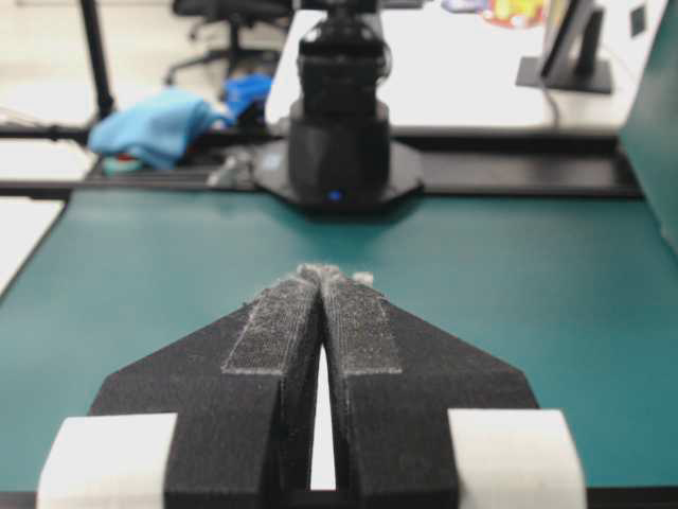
(1) Give me the range from the camera to the surface at <82, 111>.
A) 26301 millimeters
B) 5613 millimeters
C) 12150 millimeters
D) 2593 millimeters
Solution: D)
(2) Find the depth of the surface at <364, 147>.
A) 389 millimeters
B) 200 millimeters
C) 758 millimeters
D) 1478 millimeters
Solution: C)
(3) Give me the depth of the surface at <509, 56>.
A) 2581 millimeters
B) 1432 millimeters
Solution: B)
